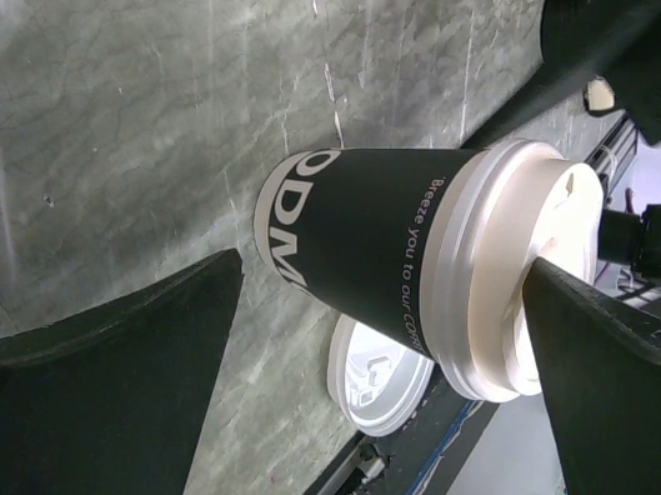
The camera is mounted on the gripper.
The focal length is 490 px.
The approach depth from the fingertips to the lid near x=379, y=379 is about 2.5 cm.
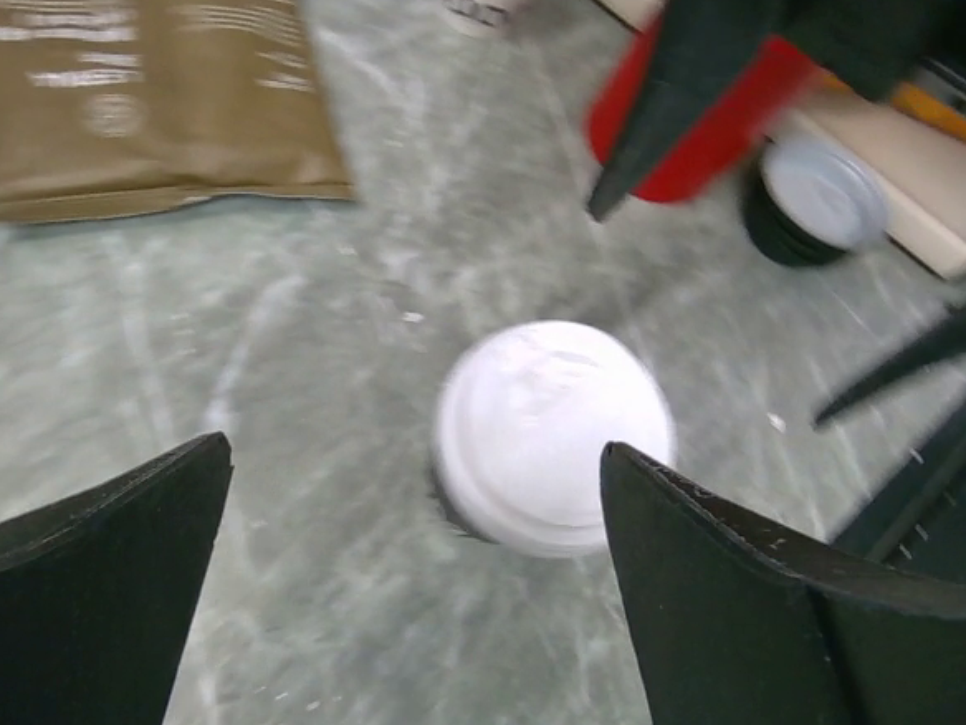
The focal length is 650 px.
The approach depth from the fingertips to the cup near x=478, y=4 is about 38.8 cm.
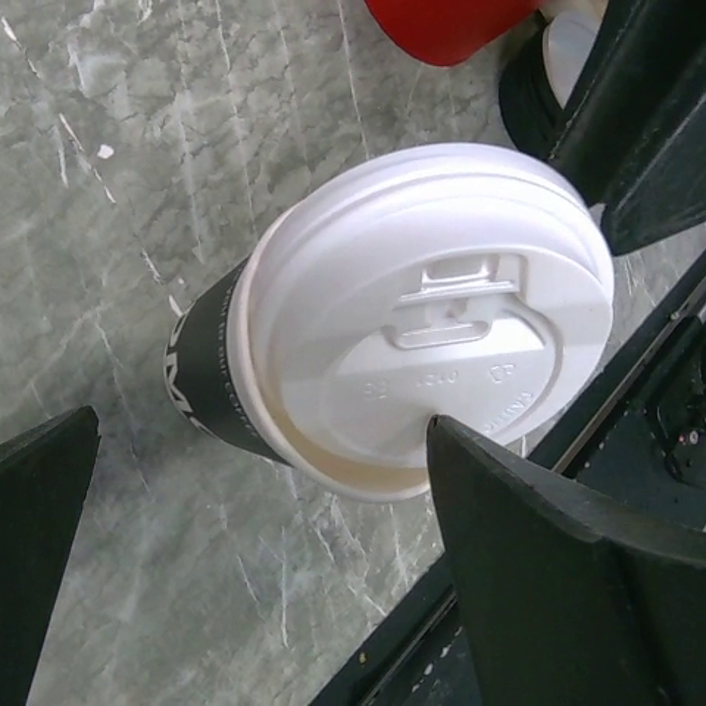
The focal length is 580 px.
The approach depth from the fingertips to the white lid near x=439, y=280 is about 0.8 cm.
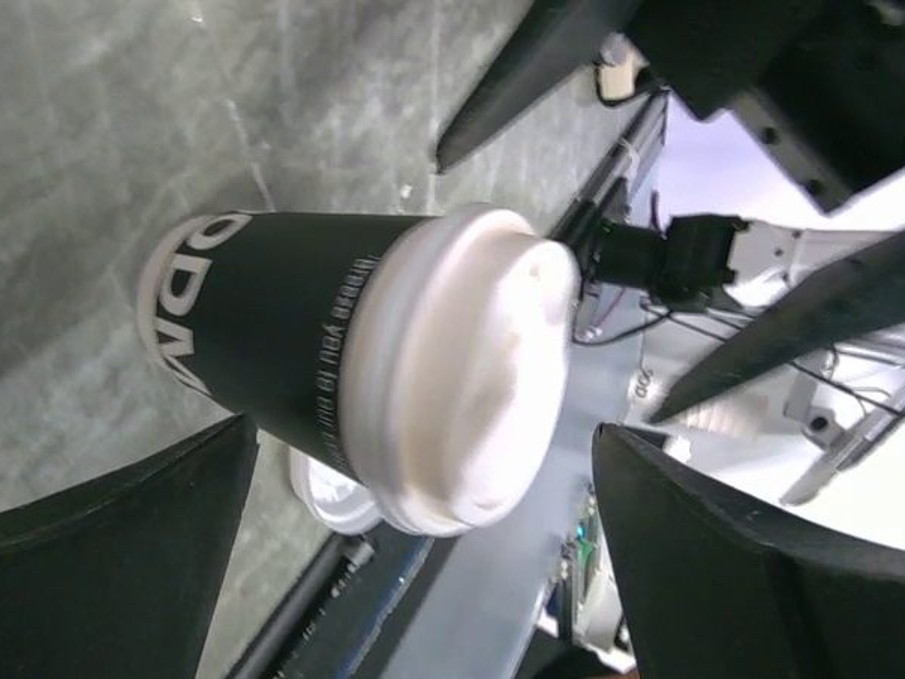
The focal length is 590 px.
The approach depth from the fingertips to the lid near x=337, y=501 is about 5.2 cm.
